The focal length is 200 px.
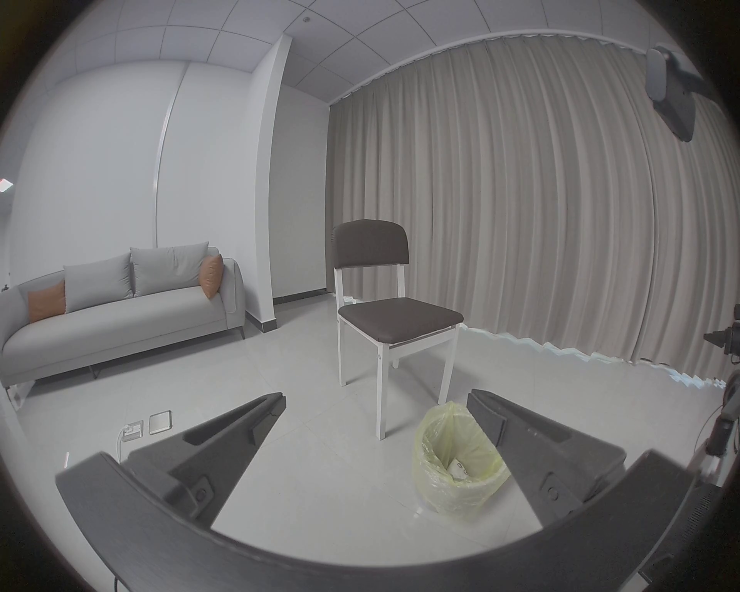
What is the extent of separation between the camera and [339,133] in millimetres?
2275

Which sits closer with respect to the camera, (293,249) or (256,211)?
(256,211)

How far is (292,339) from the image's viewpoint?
4.830ft

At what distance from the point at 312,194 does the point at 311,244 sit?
69.4 cm

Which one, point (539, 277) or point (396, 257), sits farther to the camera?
point (539, 277)

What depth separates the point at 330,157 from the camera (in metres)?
2.45

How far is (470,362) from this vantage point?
45.61 inches

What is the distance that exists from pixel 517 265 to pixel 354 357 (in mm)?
1434

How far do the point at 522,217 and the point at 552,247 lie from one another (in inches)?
12.98

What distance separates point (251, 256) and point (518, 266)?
2.15 metres

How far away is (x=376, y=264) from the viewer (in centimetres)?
88.4

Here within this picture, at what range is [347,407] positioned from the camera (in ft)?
2.69

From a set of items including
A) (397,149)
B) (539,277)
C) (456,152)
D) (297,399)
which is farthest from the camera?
(397,149)

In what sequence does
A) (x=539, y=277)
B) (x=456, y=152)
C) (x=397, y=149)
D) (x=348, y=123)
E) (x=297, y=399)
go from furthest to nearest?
(x=348, y=123), (x=397, y=149), (x=456, y=152), (x=539, y=277), (x=297, y=399)

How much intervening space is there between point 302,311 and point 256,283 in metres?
0.72

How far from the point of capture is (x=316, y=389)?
3.062ft

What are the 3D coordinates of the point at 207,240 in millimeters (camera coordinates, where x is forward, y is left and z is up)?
(1564, 1581, 552)

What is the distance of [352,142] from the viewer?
2.17m

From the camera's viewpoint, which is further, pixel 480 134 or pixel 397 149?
pixel 397 149

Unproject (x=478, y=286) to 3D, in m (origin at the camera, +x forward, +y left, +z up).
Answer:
(1.557, -0.904, 0.092)

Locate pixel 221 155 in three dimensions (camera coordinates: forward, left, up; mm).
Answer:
(1415, 1474, 1405)

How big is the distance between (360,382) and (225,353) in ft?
3.24

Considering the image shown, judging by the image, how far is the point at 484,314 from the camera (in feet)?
5.20
